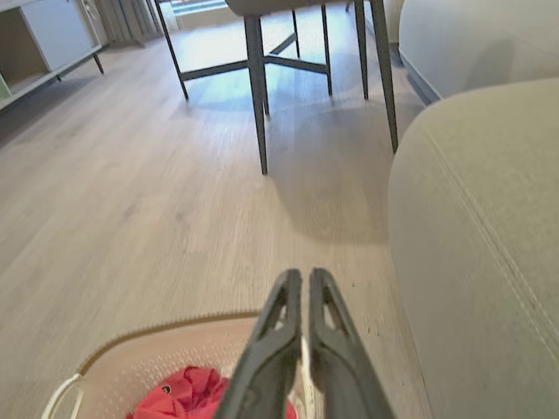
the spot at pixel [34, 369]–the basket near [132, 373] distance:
11.8 inches
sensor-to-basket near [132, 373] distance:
20.9 inches
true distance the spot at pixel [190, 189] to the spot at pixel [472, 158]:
35.0 inches
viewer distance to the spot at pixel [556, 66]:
22.7 inches
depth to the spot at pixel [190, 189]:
44.6 inches
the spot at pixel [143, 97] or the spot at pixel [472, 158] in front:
the spot at pixel [472, 158]
